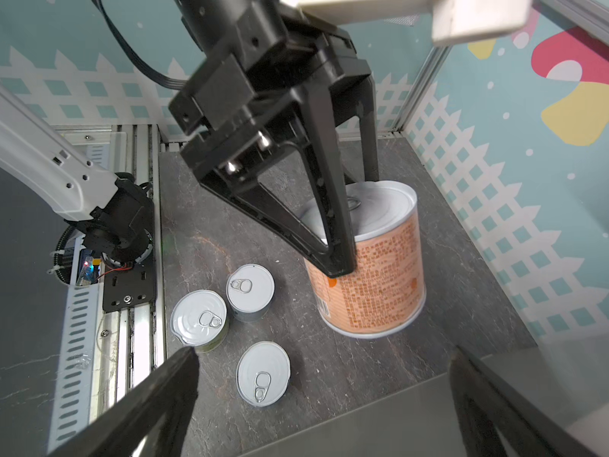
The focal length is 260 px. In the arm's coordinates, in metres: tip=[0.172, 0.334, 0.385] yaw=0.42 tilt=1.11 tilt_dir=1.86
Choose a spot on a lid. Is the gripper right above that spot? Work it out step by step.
Lid: pixel (264, 365)
Where the gripper would land: (260, 401)
Offset right in the picture ≈ 0.001 m
Offset up in the picture ≈ 0.039 m
Picture right, in the arm's axes = (cos(yaw), sin(yaw)) = (cos(0.42), sin(0.42)) = (0.913, 0.408)
Picture up, in the arm's axes = (-sin(yaw), cos(yaw)) = (-0.408, 0.913)
Move = offset right * picture right + offset up * picture up = 0.001 * (0.913, 0.408) + 0.039 * (-0.408, 0.913) = (-0.015, 0.036) m
Target = tip + move = (0.172, 0.334) + (-0.015, 0.036) = (0.157, 0.370) m
Length of the move = sqrt((-0.015)^2 + 0.036^2) = 0.039 m
Lined up (within 0.02 m)? 0.039 >= 0.02, so no
